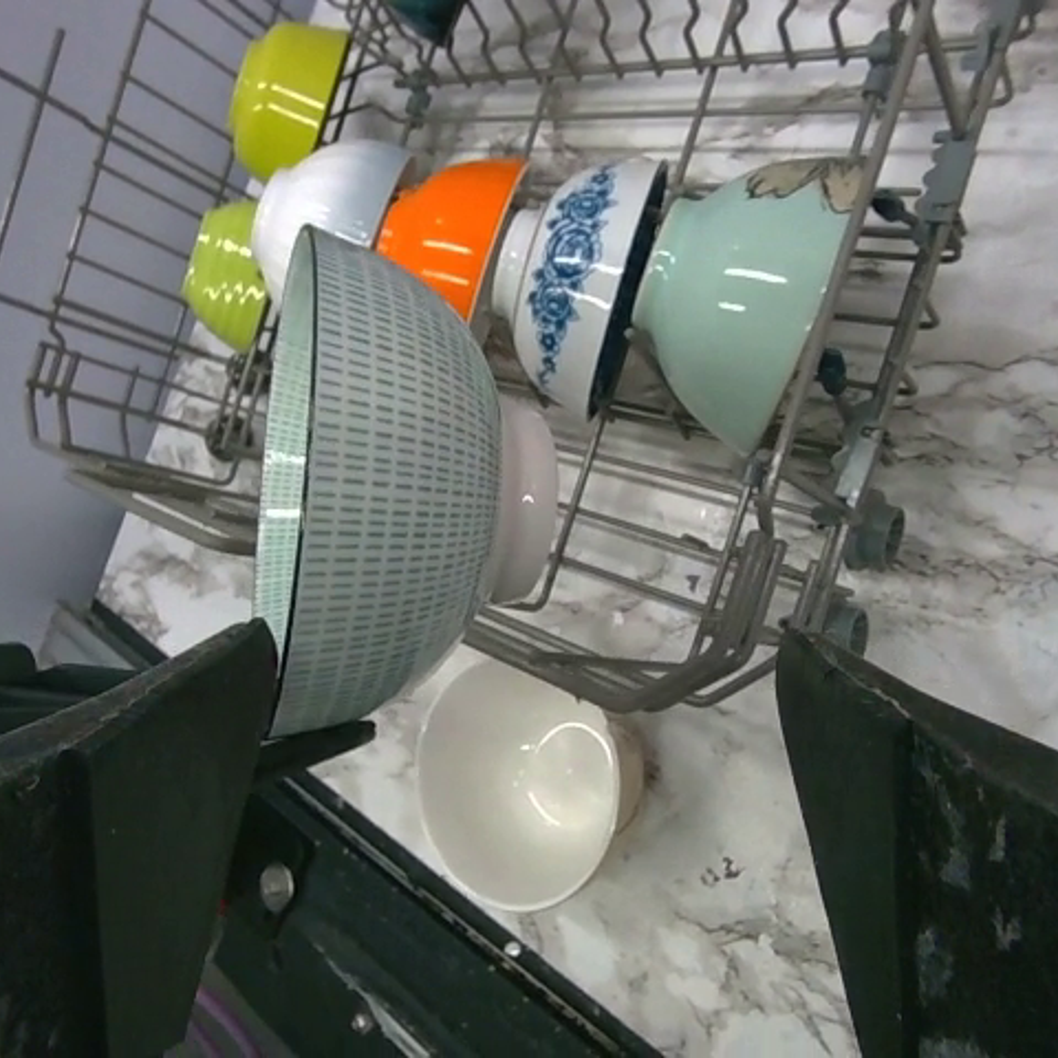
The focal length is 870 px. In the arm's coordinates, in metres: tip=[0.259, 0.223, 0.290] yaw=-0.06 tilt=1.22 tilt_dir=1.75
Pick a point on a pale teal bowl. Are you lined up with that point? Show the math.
Pale teal bowl: at (746, 254)
Going straight down, the gripper lands at: (895, 721)
Gap right in the picture ≈ 0.000 m
Gap up in the picture ≈ 0.151 m
Picture right, in the arm's axes = (cos(yaw), sin(yaw)) = (cos(-0.06), sin(-0.06)) = (0.998, -0.060)
Picture up, in the arm's axes = (-sin(yaw), cos(yaw)) = (0.060, 0.998)
Move = gap right × picture right + gap up × picture up = 0.000 × (0.998, -0.060) + 0.151 × (0.060, 0.998) = (0.009, 0.151) m
New position = tip + move = (0.259, 0.223) + (0.009, 0.151) = (0.268, 0.374) m
Length of the move = √(0.009² + 0.151²) = 0.151 m
Lined up (within 0.02 m)? 0.151 ≥ 0.02, so no
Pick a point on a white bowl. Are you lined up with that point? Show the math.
White bowl: at (530, 781)
Going straight down, the gripper lands at: (895, 721)
Gap right in the picture ≈ -0.191 m
Gap up in the picture ≈ -0.021 m
Picture right, in the arm's axes = (cos(yaw), sin(yaw)) = (cos(-0.06), sin(-0.06)) = (0.998, -0.060)
Picture up, in the arm's axes = (-sin(yaw), cos(yaw)) = (0.060, 0.998)
Move = gap right × picture right + gap up × picture up = -0.191 × (0.998, -0.060) + (-0.021) × (0.060, 0.998) = (-0.192, -0.009) m
New position = tip + move = (0.259, 0.223) + (-0.192, -0.009) = (0.067, 0.214) m
Length of the move = √((-0.192)² + (-0.009)²) = 0.192 m
Lined up (within 0.02 m)? 0.192 ≥ 0.02, so no
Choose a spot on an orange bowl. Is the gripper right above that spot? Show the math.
Orange bowl: at (441, 232)
Going straight down, the gripper lands at: (895, 721)
Gap right in the picture ≈ -0.146 m
Gap up in the picture ≈ 0.224 m
Picture right, in the arm's axes = (cos(yaw), sin(yaw)) = (cos(-0.06), sin(-0.06)) = (0.998, -0.060)
Picture up, in the arm's axes = (-sin(yaw), cos(yaw)) = (0.060, 0.998)
Move = gap right × picture right + gap up × picture up = -0.146 × (0.998, -0.060) + 0.224 × (0.060, 0.998) = (-0.132, 0.232) m
New position = tip + move = (0.259, 0.223) + (-0.132, 0.232) = (0.127, 0.455) m
Length of the move = √((-0.132)² + 0.232²) = 0.267 m
Lined up (within 0.02 m)? 0.267 ≥ 0.02, so no
